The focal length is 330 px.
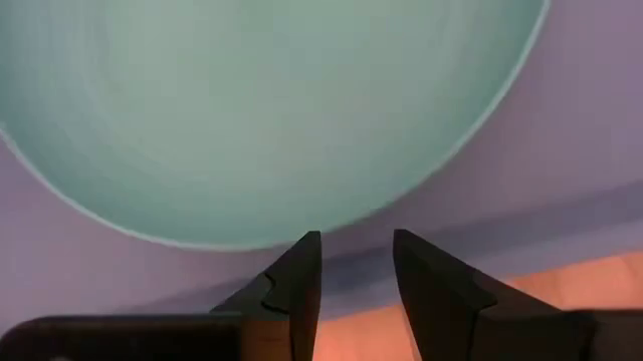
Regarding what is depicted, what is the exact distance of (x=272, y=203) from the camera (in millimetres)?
138

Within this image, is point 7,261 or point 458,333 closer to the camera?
point 458,333

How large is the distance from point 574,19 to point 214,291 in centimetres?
19.3

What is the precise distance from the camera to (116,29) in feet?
0.54

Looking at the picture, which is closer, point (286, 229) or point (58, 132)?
point (286, 229)

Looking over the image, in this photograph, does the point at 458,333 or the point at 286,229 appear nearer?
the point at 458,333

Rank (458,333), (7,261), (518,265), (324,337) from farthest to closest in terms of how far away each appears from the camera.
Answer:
(7,261) > (324,337) > (518,265) > (458,333)

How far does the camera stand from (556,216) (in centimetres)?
12.1

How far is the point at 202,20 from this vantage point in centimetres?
15.9

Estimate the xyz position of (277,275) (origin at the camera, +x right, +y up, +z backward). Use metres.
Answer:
(-0.011, -0.021, -0.074)

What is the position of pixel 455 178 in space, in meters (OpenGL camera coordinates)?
(0.055, 0.002, -0.136)

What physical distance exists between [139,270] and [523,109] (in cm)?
18.8

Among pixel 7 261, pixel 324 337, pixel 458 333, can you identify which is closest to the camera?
pixel 458 333

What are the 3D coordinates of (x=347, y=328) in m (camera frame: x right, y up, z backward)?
(0.010, -0.062, -0.140)

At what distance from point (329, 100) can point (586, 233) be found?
110 millimetres

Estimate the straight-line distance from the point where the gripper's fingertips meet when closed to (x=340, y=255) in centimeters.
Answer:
3.3

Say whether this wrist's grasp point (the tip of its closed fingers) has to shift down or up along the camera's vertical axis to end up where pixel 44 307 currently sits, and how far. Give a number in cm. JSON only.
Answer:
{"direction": "down", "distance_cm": 4.3}

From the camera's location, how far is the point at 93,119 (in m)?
0.16

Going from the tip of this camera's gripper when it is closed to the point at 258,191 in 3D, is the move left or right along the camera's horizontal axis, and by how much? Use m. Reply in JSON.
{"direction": "left", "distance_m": 0.039}

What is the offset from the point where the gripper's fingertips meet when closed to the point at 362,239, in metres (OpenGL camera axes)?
(0.006, -0.004, -0.030)

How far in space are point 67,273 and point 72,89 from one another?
93mm

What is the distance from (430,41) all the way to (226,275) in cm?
13.7

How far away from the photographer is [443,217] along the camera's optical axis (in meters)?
0.14

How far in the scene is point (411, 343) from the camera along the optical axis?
5.31 inches

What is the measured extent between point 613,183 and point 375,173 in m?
0.09

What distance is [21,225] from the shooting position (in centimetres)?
16.8

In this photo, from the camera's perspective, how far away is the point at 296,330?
6.4 centimetres
